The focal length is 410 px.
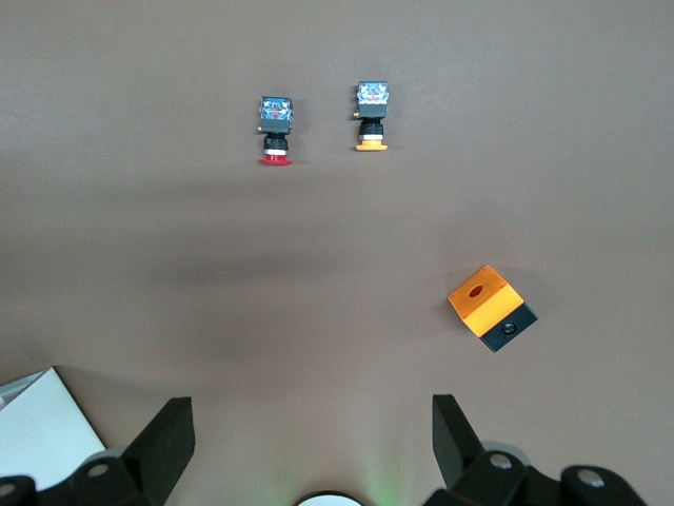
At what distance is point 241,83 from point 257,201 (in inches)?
5.65

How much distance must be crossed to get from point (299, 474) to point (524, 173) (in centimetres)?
57.5

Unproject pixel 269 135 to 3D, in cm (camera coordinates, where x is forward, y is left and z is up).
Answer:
(48.6, 8.4, 14.2)

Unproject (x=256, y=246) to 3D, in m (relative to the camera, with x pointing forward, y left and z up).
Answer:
(0.549, 0.112, 0.011)

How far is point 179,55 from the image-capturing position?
18.82 inches

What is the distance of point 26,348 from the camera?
591 millimetres

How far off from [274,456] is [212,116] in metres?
0.52

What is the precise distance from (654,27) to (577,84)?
0.322 ft

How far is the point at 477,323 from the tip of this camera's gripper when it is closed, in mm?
386

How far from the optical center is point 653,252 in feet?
1.82

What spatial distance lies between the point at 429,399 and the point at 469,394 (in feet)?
0.20

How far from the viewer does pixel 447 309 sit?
22.76 inches

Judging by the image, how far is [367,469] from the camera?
26.11 inches

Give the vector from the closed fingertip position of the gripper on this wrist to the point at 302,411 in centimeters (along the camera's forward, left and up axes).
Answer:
(46.5, 4.6, -18.3)

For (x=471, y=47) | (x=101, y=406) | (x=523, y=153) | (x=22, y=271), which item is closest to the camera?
(x=471, y=47)

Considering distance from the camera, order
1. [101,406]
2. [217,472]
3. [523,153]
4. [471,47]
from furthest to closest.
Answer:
[217,472]
[101,406]
[523,153]
[471,47]

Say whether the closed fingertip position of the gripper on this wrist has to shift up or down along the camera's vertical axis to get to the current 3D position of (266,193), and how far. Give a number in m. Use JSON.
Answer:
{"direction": "up", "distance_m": 0.139}

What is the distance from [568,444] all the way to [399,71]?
0.62 meters

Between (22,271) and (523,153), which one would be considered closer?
(523,153)

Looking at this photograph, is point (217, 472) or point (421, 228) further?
point (217, 472)

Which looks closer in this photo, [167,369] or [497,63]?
[497,63]

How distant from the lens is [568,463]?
662 millimetres

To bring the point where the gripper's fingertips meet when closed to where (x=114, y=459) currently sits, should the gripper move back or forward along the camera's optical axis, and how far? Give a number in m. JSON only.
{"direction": "back", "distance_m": 0.055}

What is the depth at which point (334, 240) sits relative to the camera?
54.7 cm

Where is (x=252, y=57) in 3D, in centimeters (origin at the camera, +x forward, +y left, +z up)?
(47.9, 10.3, 23.3)

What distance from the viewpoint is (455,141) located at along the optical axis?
50.9 centimetres

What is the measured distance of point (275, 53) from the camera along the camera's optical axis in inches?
18.81
